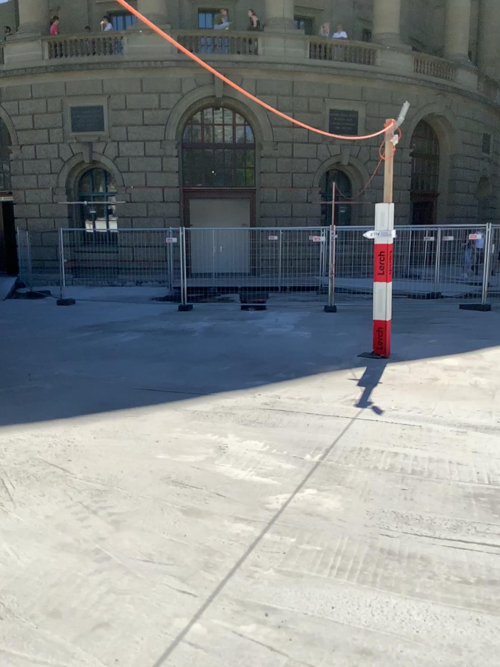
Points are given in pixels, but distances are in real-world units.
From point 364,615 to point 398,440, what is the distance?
2.02m

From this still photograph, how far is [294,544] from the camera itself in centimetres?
271

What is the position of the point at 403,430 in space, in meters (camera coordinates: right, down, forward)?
(1.18, 0.76, 4.28)

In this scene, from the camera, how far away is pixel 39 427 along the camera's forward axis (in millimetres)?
4270

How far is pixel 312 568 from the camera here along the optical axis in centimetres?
251

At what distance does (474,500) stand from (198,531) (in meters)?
1.60

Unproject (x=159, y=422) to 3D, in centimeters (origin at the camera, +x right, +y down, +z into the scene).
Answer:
(-75, 74, 450)

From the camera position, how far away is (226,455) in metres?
3.84

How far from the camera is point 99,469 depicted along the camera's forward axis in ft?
11.7

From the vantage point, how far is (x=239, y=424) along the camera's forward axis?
448cm

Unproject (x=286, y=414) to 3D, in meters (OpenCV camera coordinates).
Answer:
(0.30, 0.71, 4.75)

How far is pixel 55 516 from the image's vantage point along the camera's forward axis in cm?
295

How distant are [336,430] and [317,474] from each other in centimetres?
84

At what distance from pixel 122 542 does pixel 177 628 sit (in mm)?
690

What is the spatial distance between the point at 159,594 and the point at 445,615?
3.81 feet

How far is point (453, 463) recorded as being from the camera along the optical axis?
367 centimetres

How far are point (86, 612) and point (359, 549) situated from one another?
1271mm

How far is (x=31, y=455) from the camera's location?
3.74m
